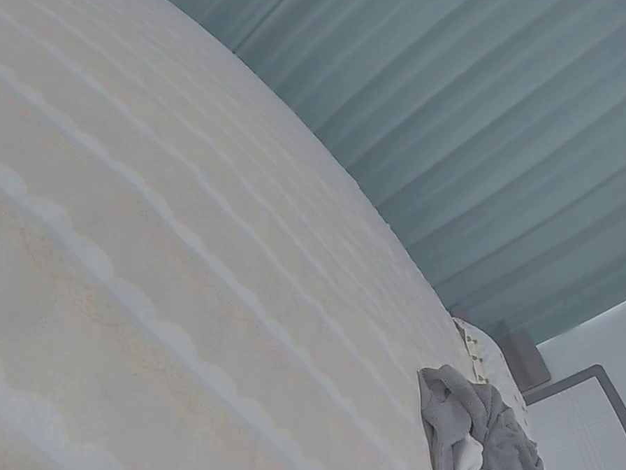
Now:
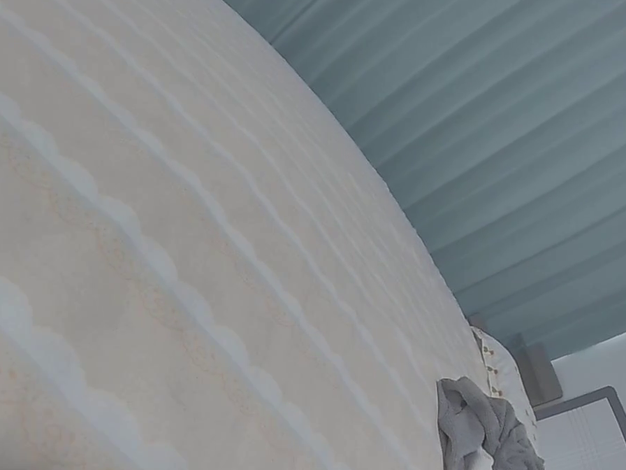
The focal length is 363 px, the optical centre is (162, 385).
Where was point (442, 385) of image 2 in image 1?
[423, 374]
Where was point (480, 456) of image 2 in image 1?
[468, 444]
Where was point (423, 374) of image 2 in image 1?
[401, 365]
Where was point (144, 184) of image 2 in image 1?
[80, 183]
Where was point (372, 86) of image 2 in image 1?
[336, 86]
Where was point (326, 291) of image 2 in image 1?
[288, 283]
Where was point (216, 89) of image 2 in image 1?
[167, 91]
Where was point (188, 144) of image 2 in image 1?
[132, 143]
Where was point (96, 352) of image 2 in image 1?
[17, 351]
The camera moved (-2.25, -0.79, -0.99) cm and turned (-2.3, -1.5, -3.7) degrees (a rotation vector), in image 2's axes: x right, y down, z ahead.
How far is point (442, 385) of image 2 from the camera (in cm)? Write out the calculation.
In image 1: (423, 374)
Lens distortion: too large to triangulate
Depth by eye ≈ 41.4 cm
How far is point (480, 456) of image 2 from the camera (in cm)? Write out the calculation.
In image 1: (468, 444)
Lens distortion: too large to triangulate
Depth by eye ≈ 34.6 cm
